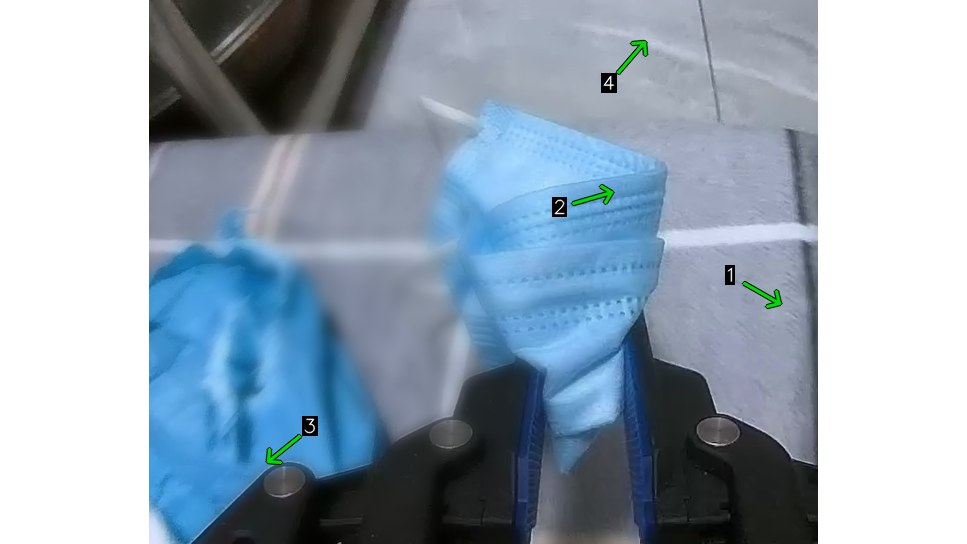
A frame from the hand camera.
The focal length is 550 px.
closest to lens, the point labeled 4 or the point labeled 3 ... the point labeled 3
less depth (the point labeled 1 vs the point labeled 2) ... the point labeled 2
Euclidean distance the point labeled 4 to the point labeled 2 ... 53.9 cm
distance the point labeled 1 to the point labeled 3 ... 19.5 cm
